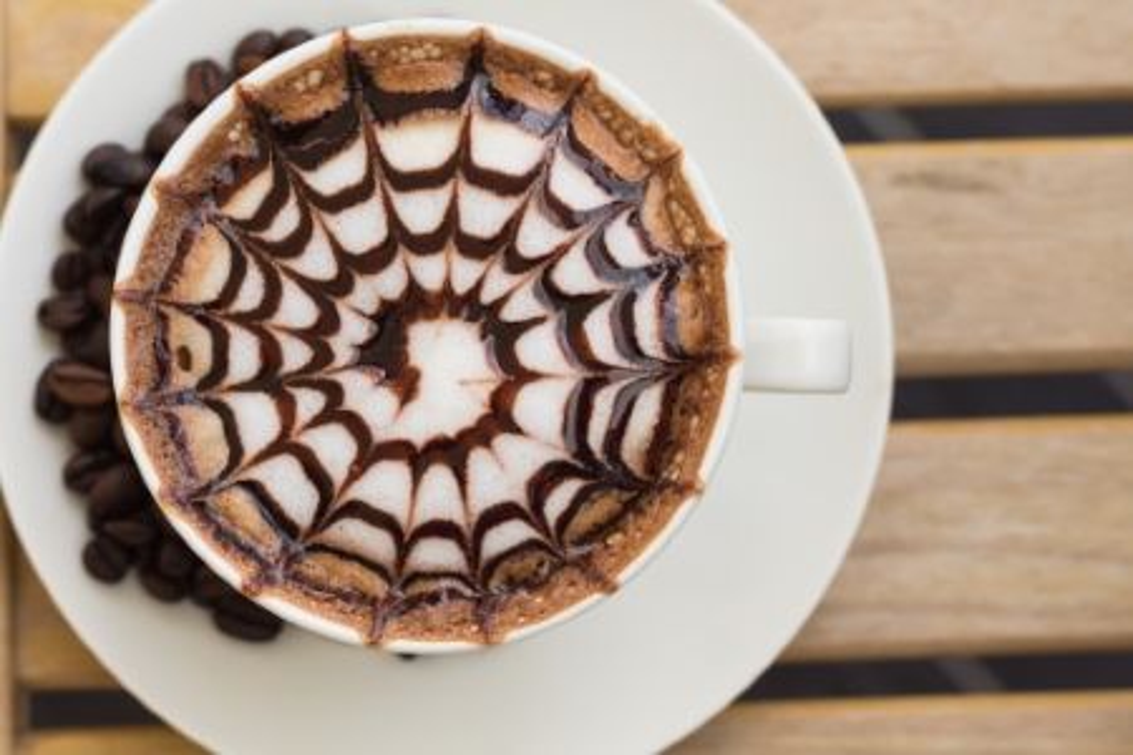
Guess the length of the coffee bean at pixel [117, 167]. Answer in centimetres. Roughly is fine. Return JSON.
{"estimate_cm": 1}
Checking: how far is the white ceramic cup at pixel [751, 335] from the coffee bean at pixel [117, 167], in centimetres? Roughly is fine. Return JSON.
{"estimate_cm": 11}
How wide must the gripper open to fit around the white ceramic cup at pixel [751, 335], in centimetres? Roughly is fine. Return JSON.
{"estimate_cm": 9}
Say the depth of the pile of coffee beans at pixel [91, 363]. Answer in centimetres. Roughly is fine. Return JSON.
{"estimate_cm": 45}
